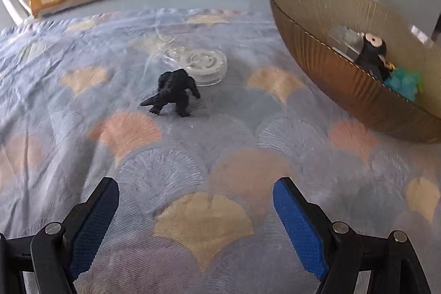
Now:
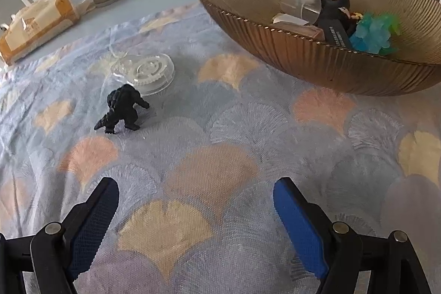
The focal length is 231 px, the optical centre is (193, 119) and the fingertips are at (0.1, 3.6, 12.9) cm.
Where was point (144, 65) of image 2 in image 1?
[197, 56]
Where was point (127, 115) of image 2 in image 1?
[181, 100]
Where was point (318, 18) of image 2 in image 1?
[358, 59]
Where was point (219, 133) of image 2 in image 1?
[266, 140]
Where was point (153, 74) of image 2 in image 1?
[207, 67]
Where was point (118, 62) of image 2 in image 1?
[168, 45]
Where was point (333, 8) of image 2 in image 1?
[373, 54]
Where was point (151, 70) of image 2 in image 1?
[205, 63]
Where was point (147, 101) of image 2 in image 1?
[199, 91]
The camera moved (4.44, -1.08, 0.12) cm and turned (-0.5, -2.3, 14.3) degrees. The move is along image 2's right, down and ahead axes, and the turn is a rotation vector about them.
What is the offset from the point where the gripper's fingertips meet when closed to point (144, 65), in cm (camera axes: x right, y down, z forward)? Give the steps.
In image 1: (197, 56)
Lens distortion: small
Corrected for the turn = (197, 56) rotated by (0.5, 2.3, -14.3) degrees = (190, 54)
Shift in x = 190 − 144 = 46 px
Pixels from centre = 190 − 193 = -3 px
Depth = (focal length × move right − pixels from centre × move ahead) / shift = (231 × 4.44 − (-3) × 0.12) / 46 = (1025.64 − (-0.36)) / 46 = 1026 / 46 = 22.3 cm
Right of the camera ≈ -5.0 cm
Down from the camera ≈ -5.4 cm
Offset = (right, down, depth) − fingertips = (-5.0, -5.4, 22.3) − (0.1, 3.6, 12.9) = (-5.1, -9.0, 9.4) cm
Between the fingers? no
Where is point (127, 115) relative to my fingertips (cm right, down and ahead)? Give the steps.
In image 1: (181, 100)
Lens distortion: small
Corrected for the turn = (181, 100) rotated by (0.5, 2.3, -14.3) degrees = (186, 100)
Shift in x = 186 − 127 = 59 px
Pixels from centre = 186 − 193 = -7 px
Depth = (focal length × move right − pixels from centre × move ahead) / shift = (231 × 4.44 − (-7) × 0.12) / 59 = (1025.64 − (-0.84)) / 59 = 1026.48 / 59 = 17.4 cm
Right of the camera ≈ -5.2 cm
Down from the camera ≈ -0.3 cm
Offset = (right, down, depth) − fingertips = (-5.2, -0.3, 17.4) − (0.1, 3.6, 12.9) = (-5.3, -3.9, 4.5) cm
Between the fingers? no
